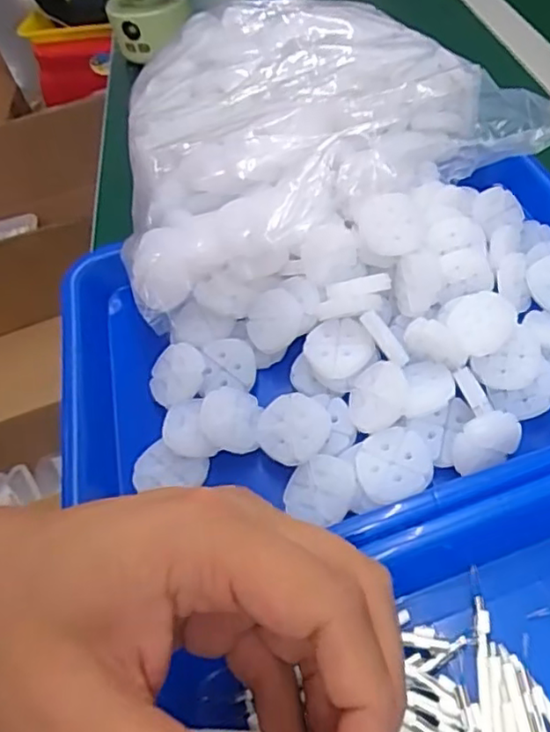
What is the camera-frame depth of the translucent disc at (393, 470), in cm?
29.6
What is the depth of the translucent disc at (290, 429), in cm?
31.6
